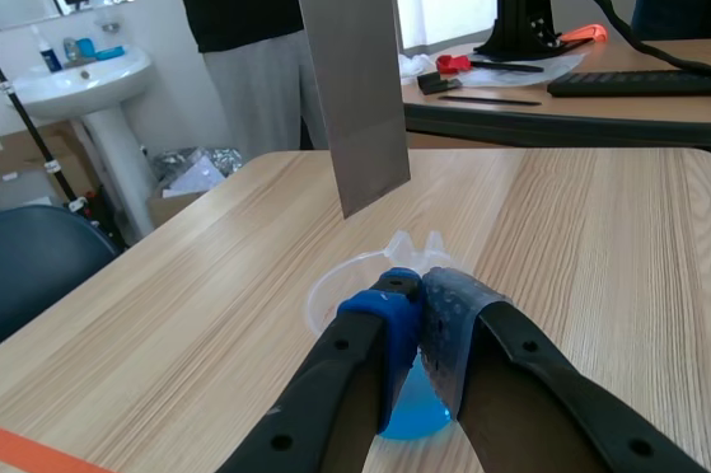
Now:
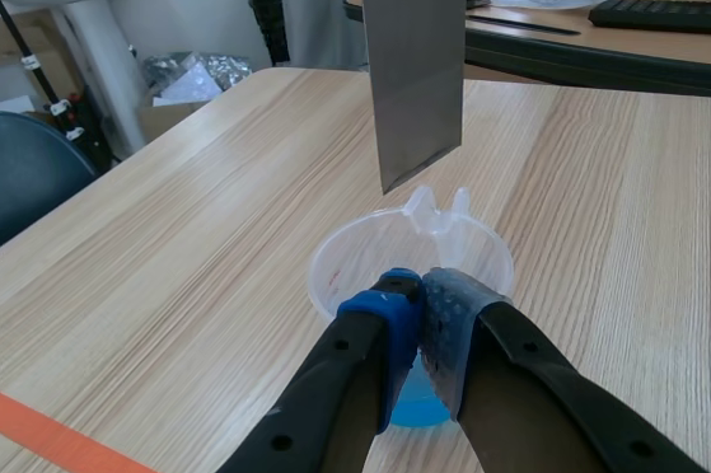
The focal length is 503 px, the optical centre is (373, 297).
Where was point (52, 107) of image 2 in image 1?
[71, 204]
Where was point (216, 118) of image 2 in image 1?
[223, 198]
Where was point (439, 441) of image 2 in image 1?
[431, 452]
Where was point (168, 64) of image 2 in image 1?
[176, 159]
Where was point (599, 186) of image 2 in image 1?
[564, 228]
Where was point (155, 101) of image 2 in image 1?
[165, 192]
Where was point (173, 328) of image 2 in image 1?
[190, 376]
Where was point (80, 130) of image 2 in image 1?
[96, 223]
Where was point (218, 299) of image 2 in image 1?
[229, 348]
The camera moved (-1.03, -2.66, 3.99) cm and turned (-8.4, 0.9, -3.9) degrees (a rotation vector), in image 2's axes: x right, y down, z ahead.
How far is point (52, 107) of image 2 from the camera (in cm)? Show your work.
In image 1: (71, 204)
Lens distortion: small
With the camera's turn undone = (71, 204) rotated by (8.4, -0.9, 3.9) degrees = (57, 102)
Shift in x = 57 - 52 = 5 px, too small to triangulate
Depth by eye ≈ 172.0 cm
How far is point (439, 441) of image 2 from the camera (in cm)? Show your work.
In image 1: (431, 452)
Lens distortion: small
With the camera's turn undone = (431, 452) rotated by (8.4, -0.9, 3.9) degrees = (413, 377)
Shift in y = 377 - 441 = -64 px
Pixels from centre = 377 - 297 = 80 px
Depth = (focal length × move down - pixels from centre × move ahead) / shift = (503 × (-2.66) - 80 × 3.99) / (-64) = (-1337.98 - 319.2) / (-64) = -1657.18 / (-64) = 25.9 cm
